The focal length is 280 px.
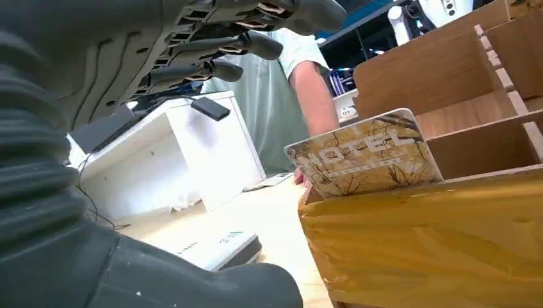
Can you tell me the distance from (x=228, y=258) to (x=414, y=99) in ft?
0.71

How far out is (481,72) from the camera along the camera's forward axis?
0.22 metres

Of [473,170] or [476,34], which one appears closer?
[473,170]

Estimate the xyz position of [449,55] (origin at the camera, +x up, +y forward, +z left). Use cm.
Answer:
(8.4, 23.0, -15.0)

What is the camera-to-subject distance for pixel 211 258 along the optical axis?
0.753ft

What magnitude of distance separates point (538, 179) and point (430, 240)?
0.129 feet

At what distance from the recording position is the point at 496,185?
93mm

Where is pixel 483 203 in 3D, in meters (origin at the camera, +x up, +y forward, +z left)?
(-0.016, 0.094, -0.073)

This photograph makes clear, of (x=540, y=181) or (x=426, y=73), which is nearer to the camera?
(x=540, y=181)

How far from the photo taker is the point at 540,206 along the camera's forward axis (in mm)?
86

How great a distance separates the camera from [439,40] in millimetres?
230

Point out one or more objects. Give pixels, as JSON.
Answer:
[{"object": "yellow patterned card", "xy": [361, 154]}]

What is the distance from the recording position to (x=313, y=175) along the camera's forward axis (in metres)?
0.12

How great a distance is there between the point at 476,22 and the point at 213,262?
0.28 metres

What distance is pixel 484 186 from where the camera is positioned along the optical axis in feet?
0.31

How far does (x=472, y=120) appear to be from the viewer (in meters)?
0.21

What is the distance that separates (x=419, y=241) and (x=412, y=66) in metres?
0.19
